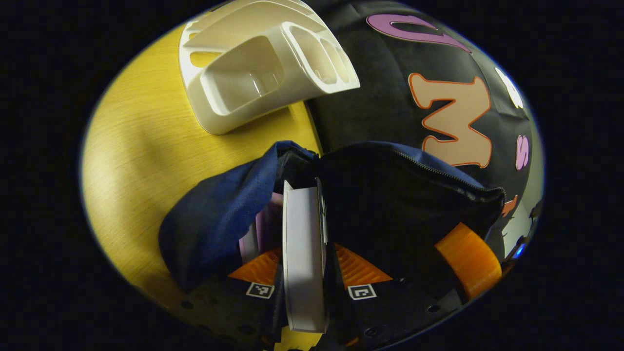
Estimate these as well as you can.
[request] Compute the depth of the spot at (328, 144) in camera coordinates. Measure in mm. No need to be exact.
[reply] approx. 467 mm
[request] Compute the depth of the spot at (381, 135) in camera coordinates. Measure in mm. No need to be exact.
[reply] approx. 385 mm
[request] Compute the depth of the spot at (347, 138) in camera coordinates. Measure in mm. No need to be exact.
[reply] approx. 429 mm
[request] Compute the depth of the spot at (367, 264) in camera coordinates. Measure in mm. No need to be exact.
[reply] approx. 89 mm
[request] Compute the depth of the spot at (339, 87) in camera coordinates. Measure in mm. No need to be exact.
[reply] approx. 135 mm
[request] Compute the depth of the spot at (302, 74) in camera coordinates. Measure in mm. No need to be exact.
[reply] approx. 83 mm
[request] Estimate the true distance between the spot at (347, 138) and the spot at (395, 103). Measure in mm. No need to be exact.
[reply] approx. 183 mm
